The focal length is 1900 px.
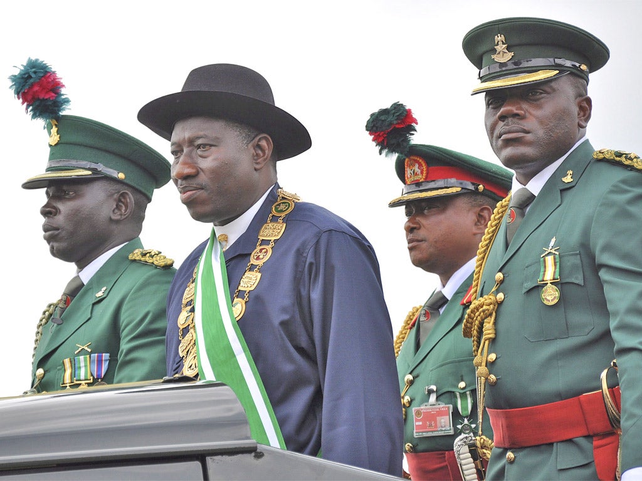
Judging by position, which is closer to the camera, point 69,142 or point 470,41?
point 470,41

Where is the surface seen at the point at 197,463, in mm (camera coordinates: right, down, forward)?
(-212, 384, 3258)

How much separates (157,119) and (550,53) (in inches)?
71.2

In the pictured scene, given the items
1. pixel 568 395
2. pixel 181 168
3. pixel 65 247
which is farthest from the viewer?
pixel 65 247

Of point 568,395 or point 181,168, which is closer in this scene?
point 568,395

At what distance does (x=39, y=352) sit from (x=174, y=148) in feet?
7.89

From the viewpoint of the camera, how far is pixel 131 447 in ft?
10.6

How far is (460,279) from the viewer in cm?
1116

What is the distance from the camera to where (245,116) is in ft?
26.3

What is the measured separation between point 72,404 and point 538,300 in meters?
3.73

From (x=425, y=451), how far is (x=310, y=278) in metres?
2.97

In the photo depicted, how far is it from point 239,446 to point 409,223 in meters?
8.31

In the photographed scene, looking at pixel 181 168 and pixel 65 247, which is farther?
pixel 65 247

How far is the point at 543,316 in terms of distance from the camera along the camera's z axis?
6832 mm

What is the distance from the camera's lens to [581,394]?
21.2ft

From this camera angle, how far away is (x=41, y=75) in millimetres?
10586

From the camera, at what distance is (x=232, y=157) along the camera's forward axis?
7.84 m

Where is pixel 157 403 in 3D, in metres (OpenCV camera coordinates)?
(-0.30, 0.29, 3.43)

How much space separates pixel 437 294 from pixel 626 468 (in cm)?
546

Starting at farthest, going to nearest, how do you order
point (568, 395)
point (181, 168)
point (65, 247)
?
point (65, 247) → point (181, 168) → point (568, 395)

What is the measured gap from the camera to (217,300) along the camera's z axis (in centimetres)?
725

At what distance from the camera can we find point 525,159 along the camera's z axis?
749 cm

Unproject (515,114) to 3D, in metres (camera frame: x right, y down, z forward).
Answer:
(0.78, -0.50, 7.57)
